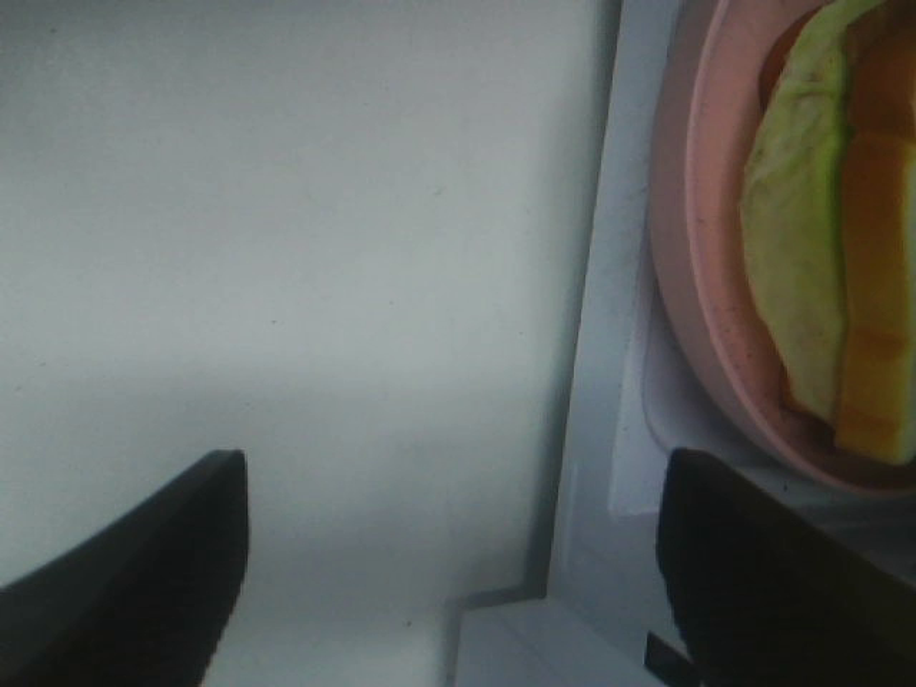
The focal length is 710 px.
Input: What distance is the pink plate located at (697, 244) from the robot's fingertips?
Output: That's about 12.2 centimetres.
